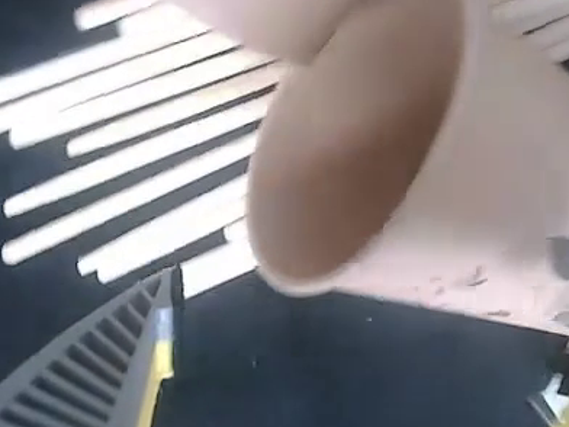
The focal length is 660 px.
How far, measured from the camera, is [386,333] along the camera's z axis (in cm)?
23.1

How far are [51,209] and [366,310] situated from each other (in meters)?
0.108

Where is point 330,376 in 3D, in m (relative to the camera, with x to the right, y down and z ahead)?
(0.016, 0.058, 0.239)

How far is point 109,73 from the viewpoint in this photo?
0.182m

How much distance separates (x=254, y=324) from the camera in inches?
8.93

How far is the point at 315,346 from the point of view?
0.762 ft

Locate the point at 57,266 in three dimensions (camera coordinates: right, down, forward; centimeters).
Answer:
(-7.4, 1.7, 21.4)

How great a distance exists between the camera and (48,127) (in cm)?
19.0

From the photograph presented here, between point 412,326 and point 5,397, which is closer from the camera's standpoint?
point 5,397

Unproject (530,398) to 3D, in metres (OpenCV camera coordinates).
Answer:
(0.088, 0.066, 0.247)

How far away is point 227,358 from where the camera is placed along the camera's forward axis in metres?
0.233

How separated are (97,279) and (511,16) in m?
0.148

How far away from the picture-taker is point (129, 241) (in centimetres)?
20.8

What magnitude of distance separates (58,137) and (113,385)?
0.371 feet

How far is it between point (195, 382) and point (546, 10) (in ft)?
0.539

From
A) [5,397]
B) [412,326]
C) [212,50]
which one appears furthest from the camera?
[412,326]

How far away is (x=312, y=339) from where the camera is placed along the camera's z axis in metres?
0.231

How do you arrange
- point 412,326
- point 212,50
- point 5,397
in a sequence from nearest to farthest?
point 5,397 → point 212,50 → point 412,326

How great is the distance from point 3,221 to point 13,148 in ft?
0.085

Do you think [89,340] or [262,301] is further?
[262,301]

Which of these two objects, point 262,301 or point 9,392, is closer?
point 9,392

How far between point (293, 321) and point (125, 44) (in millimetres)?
107

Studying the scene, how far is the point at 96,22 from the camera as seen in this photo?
0.177m
